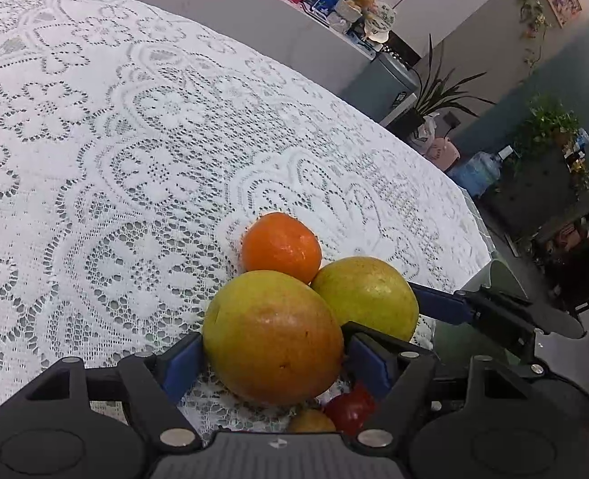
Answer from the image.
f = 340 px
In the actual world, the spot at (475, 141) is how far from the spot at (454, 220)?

The distance is about 2.354 metres.

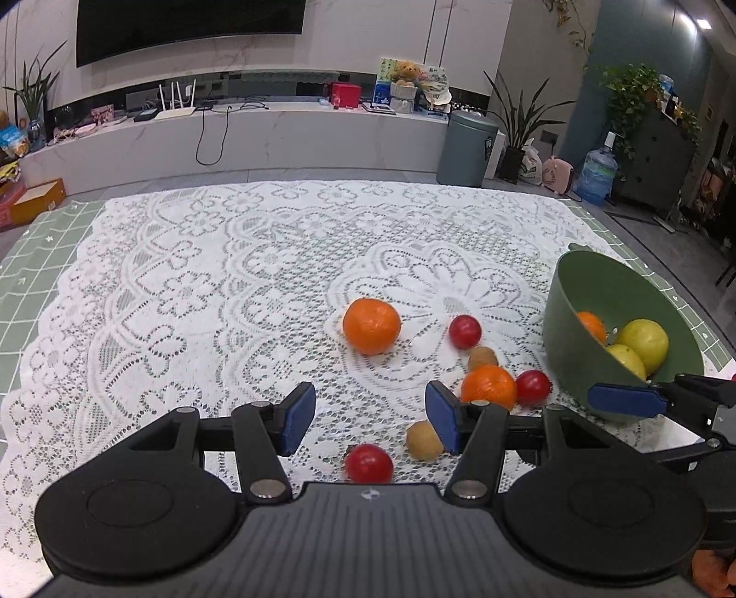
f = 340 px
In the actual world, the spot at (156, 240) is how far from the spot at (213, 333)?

The distance is about 0.193 metres.

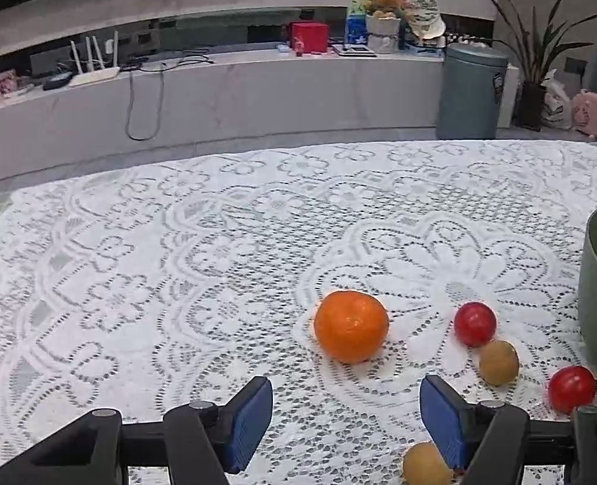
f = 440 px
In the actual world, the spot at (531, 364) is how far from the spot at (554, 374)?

The distance is about 0.019 metres.

